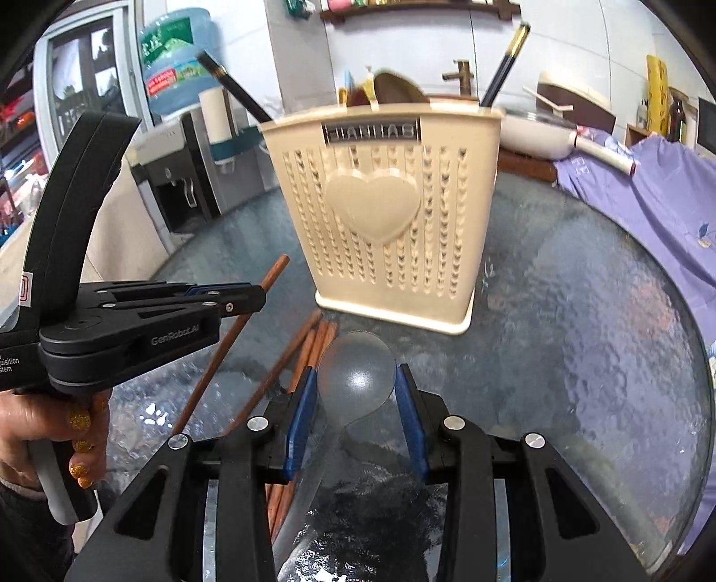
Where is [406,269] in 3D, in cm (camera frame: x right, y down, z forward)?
(3.2, -2.1, 17.9)

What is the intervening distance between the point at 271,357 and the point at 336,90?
3.906 ft

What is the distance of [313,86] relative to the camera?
0.79 meters

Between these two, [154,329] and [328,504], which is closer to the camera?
[154,329]

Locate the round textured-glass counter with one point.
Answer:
(581, 335)

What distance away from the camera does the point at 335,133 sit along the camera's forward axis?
126 millimetres

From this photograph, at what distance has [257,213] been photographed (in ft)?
1.40

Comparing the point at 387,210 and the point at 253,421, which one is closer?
the point at 253,421

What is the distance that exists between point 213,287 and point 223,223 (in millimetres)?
337

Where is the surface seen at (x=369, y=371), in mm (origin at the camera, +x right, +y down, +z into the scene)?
(5, 31, 121)

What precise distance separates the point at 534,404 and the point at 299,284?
23.3cm

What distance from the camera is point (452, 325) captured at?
0.20 m

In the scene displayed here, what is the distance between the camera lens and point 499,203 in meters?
0.36

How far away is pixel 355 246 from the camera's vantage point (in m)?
0.18

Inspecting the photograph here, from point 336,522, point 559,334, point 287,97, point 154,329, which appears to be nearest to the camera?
point 154,329

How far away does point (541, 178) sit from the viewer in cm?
53.6

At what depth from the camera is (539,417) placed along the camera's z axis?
0.460ft

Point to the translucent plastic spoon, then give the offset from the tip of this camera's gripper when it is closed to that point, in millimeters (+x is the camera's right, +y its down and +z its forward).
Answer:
(356, 376), offset (-2, -3, -9)

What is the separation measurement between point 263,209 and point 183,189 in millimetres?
536
